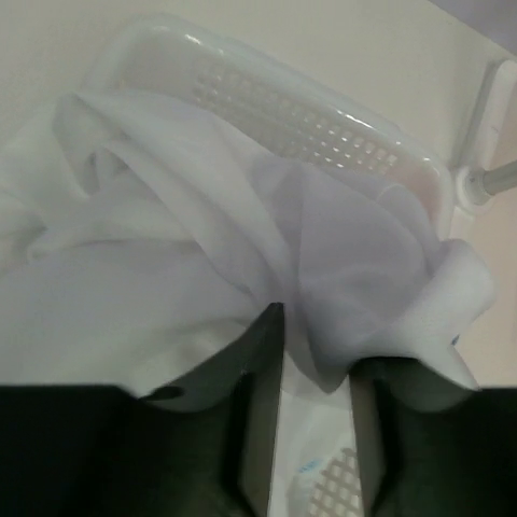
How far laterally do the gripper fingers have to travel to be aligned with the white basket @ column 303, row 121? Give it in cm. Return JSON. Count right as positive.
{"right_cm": -1.3}
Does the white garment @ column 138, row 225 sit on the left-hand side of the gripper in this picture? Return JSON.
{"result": true}
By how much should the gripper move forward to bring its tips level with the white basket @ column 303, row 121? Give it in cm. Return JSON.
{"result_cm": 20.7}
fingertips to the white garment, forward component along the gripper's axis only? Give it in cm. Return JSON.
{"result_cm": 5.0}
